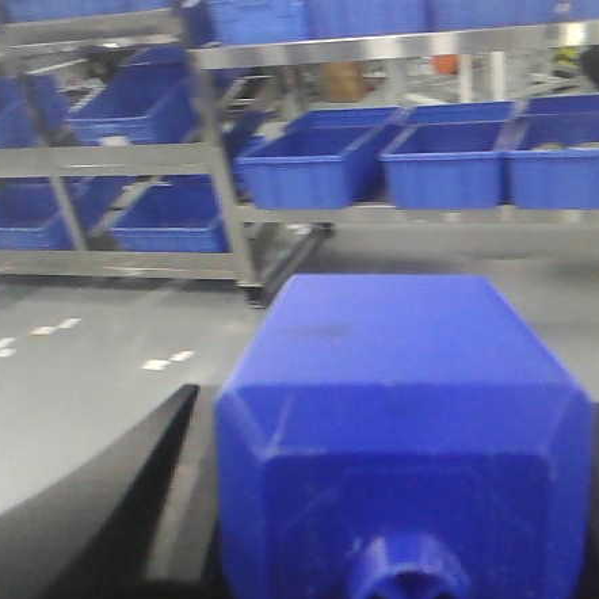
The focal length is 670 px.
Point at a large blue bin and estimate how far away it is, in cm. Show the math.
Location: (405, 447)
Edges: (220, 462), (590, 462)
Size in the image = 590 - 220 = 370 px
Real size: about 4.5 cm
Distance = focal length * real size / size in the image = 670 * 4.5 / 370 = 8.1 cm
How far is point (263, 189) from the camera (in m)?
2.109
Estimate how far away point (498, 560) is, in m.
0.079
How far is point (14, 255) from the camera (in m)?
2.623
